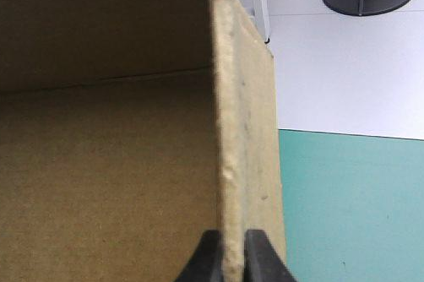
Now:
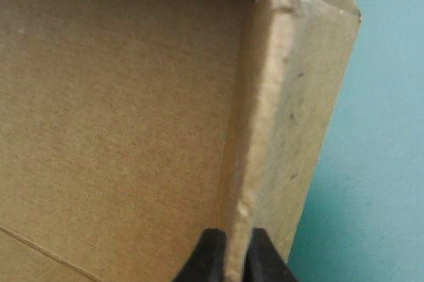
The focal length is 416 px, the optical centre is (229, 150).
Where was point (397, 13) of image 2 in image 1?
[307, 199]
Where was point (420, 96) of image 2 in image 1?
[324, 258]
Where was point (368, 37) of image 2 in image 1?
[288, 215]
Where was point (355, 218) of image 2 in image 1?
out of view
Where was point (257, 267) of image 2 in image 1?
on the gripper
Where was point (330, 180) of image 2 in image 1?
out of view
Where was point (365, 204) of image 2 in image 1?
out of view
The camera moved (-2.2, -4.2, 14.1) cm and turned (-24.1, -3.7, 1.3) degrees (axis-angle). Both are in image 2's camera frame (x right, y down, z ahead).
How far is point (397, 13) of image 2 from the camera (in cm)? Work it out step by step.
Match in image 1: (307, 199)
Lens distortion: small
Without the rotation = (307, 199) rotated by (24.1, 3.7, -1.3) degrees = (339, 17)
Parallax in x = 339 - 397 = -58 px
Pixels from centre = 339 - 229 = 110 px
Depth = (focal length * move right - pixels from centre * move ahead) / parallax = (416 * (-2.2) - 110 * 14.1) / (-58) = (-915.2 - 1551) / (-58) = -2466.2 / (-58) = 42.5 cm
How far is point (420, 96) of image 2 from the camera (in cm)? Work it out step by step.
Match in image 1: (324, 258)
Lens distortion: small
Without the rotation = (324, 258) rotated by (24.1, 3.7, -1.3) degrees = (352, 78)
Parallax in x = 352 - 420 = -68 px
Pixels from centre = 352 - 229 = 123 px
Depth = (focal length * move right - pixels from centre * move ahead) / parallax = (416 * (-2.2) - 123 * 14.1) / (-68) = (-915.2 - 1734.3) / (-68) = -2649.5 / (-68) = 39.0 cm
